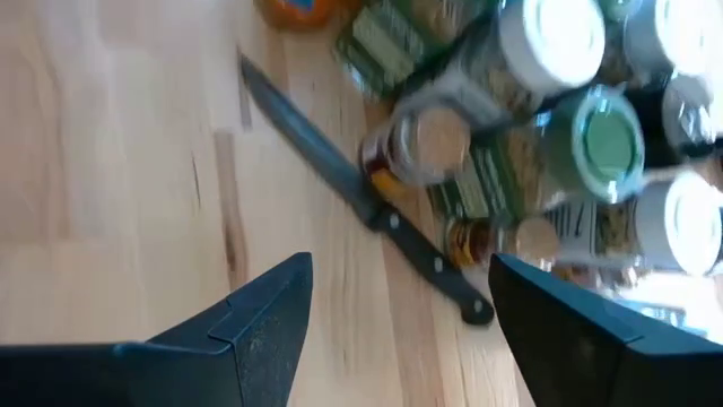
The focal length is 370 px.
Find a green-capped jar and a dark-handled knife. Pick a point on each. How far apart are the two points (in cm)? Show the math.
Green-capped jar: pixel (568, 156), depth ~ 14.2 cm
Dark-handled knife: pixel (377, 214), depth ~ 21.1 cm
Difference across the image ~ 7.7 cm
Depth difference = 21.1 - 14.2 = 6.9 cm
Straight-line distance = sqrt(difference across the image**2 + depth difference**2) = sqrt(7.7**2 + 6.9**2) = 10.3 cm
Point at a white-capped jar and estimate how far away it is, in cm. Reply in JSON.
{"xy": [653, 232], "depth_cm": 16.1}
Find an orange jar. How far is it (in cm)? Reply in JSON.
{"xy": [292, 18], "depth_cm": 19.8}
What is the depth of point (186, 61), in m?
0.18
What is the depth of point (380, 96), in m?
0.22
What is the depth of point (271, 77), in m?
0.20
